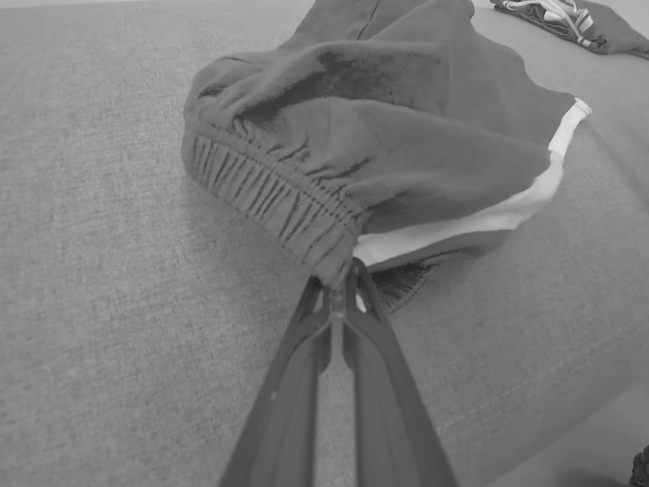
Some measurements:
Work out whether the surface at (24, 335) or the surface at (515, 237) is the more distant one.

The surface at (515, 237) is further.

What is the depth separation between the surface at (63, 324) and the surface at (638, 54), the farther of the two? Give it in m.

Roughly 0.315m.

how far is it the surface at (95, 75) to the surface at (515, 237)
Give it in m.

Straight line: 0.276m.

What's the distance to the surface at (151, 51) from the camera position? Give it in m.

Around 0.244m.

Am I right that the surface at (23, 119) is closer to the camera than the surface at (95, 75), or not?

Yes.

